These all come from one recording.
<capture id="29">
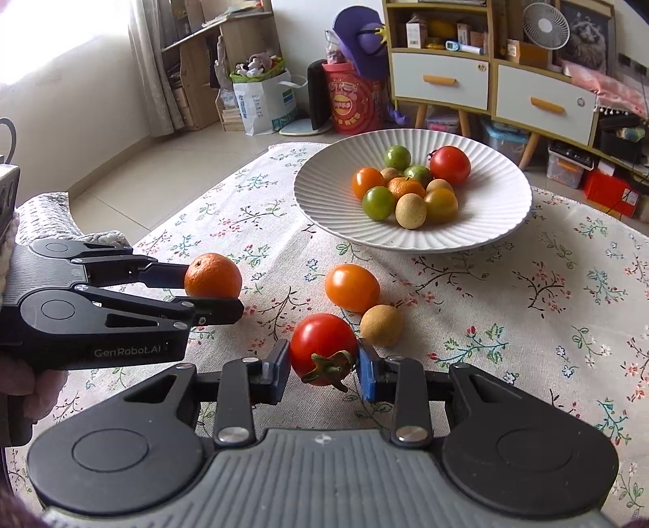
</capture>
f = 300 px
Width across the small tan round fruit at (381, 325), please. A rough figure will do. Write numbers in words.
Twenty-five millimetres.

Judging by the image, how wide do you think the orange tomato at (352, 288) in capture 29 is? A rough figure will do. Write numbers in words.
Thirty-seven millimetres.

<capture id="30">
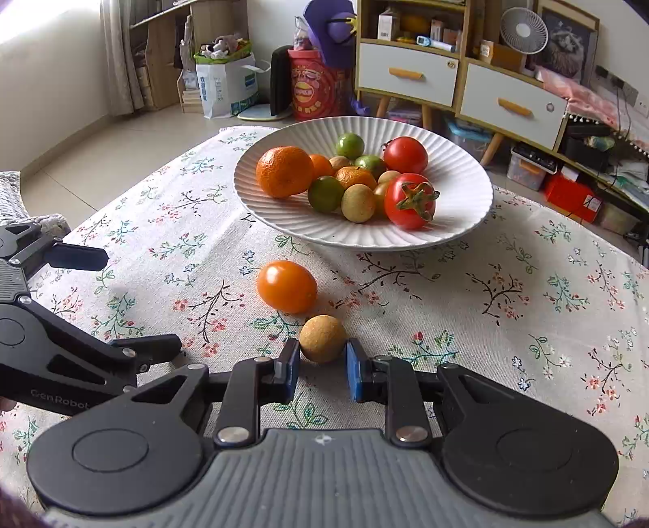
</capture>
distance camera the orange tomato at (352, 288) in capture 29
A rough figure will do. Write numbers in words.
One hundred eighty-five millimetres.

